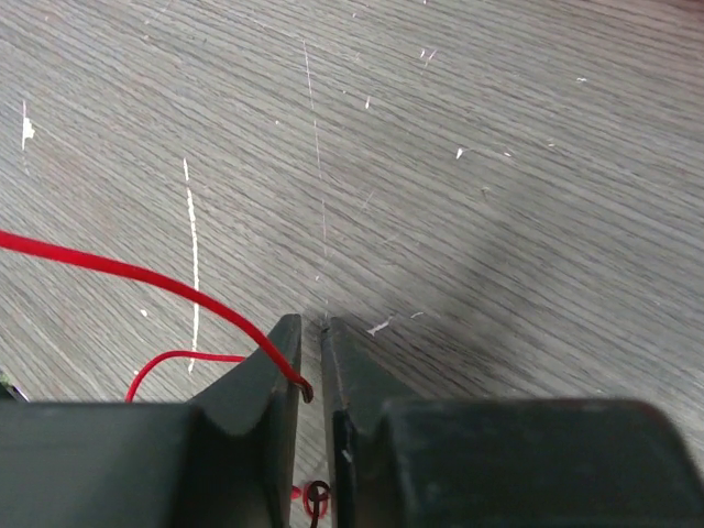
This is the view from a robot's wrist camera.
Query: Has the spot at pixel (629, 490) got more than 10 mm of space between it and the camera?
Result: Yes
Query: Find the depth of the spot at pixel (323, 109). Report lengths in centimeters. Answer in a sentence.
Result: The distance between the lens and the spot at pixel (323, 109) is 16.1 cm.
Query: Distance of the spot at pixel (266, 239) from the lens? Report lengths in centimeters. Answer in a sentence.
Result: Measured from the camera, the spot at pixel (266, 239) is 16.4 cm away.
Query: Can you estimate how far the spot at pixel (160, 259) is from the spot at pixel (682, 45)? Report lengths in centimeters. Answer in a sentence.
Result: A straight line from the spot at pixel (682, 45) to the spot at pixel (160, 259) would be 17.5 cm long.
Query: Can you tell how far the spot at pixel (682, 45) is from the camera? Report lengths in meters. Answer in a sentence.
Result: Measured from the camera, the spot at pixel (682, 45) is 0.128 m away.
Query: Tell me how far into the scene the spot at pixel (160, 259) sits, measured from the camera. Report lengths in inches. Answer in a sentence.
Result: From the lens, the spot at pixel (160, 259) is about 7.0 in away.
